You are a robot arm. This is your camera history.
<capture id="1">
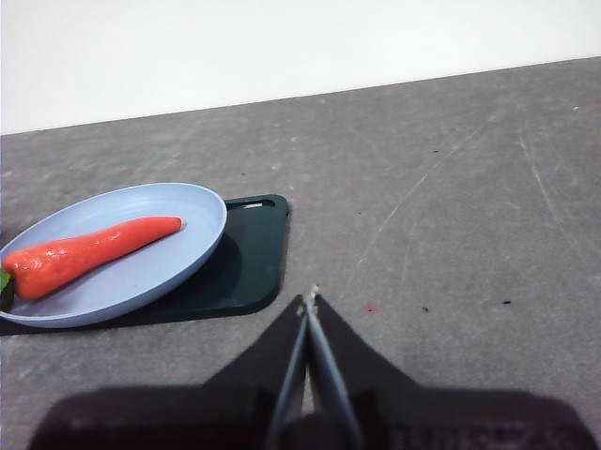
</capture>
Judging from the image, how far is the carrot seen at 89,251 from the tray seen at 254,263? 0.133m.
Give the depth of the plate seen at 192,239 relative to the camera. 0.378m.
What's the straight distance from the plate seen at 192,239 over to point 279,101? 0.419m.
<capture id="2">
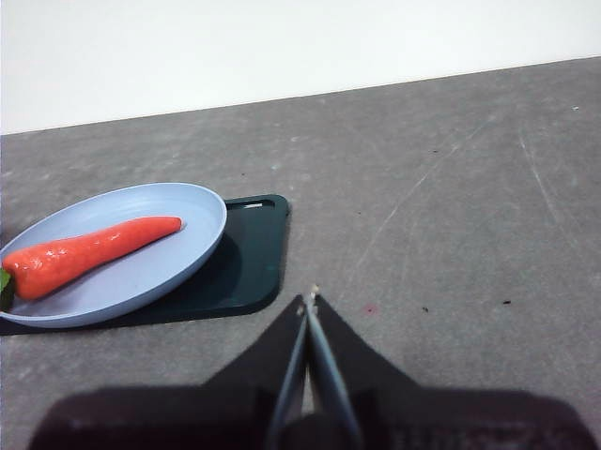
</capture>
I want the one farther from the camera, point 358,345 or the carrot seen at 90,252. The carrot seen at 90,252.
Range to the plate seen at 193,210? 0.411m.
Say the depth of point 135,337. 0.300m.
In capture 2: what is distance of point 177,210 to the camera 0.419m.
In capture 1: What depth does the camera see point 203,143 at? 0.610m.
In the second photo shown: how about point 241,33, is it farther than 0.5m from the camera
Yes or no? Yes.
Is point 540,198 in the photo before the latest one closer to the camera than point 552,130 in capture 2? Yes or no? Yes.
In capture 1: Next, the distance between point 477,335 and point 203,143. 0.470m.
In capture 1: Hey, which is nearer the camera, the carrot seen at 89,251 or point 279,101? The carrot seen at 89,251.
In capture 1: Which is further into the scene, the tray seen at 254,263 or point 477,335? The tray seen at 254,263.
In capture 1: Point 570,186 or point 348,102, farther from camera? Point 348,102.
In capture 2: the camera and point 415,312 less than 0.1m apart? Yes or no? No.
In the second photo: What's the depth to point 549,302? 0.272m.
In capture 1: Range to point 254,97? 0.740m.
